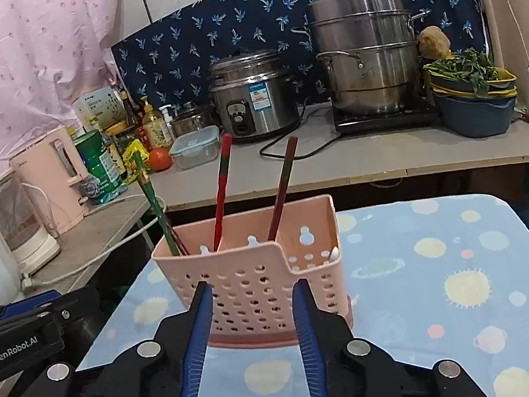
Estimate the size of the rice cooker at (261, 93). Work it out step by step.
True size: about 23.5 cm
Opposite edges: (216, 106), (293, 85)
Apparent size = sqrt((293 - 216)^2 + (106 - 85)^2) = 80 px
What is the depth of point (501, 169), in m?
0.561
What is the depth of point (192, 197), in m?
0.694
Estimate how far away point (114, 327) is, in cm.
44.0
